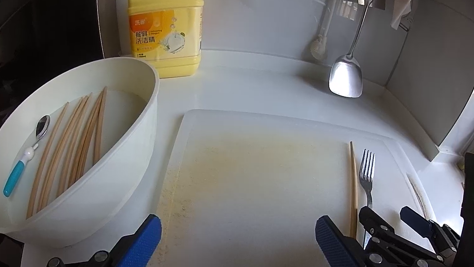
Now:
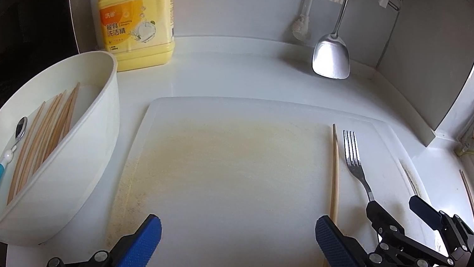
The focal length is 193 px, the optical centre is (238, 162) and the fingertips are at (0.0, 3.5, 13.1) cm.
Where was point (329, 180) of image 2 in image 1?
[347, 195]
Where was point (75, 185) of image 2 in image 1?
[117, 190]
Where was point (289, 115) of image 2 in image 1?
[312, 133]
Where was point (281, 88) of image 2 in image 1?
[302, 106]
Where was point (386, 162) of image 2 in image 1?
[395, 176]
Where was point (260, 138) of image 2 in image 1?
[288, 153]
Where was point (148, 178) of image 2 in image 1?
[191, 186]
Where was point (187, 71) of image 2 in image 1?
[215, 85]
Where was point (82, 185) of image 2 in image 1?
[124, 190]
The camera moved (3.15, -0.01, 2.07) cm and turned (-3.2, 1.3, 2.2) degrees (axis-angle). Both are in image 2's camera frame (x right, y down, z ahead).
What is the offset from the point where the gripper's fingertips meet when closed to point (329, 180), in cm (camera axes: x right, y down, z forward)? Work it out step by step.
Same point in image 1: (347, 195)
Lens distortion: too large to triangulate
Estimated depth: about 17.4 cm
Right of the camera: about 8.9 cm
Down from the camera: about 1.8 cm
From the fingertips = (right, down, depth) - fingertips = (8.9, 1.8, 17.4) - (0.0, 3.5, 13.1) = (8.9, -1.7, 4.3) cm
Would the fingertips close on that exact spot? no
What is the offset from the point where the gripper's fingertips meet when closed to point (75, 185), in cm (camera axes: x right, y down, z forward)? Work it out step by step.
Same point in image 1: (117, 190)
Lens distortion: too large to triangulate
Estimated depth: about 11.2 cm
Right of the camera: about -13.1 cm
Down from the camera: about 1.9 cm
From the fingertips = (right, down, depth) - fingertips = (-13.1, 1.9, 11.2) - (0.0, 3.5, 13.1) = (-13.1, -1.6, -1.9) cm
Would the fingertips close on that exact spot? no
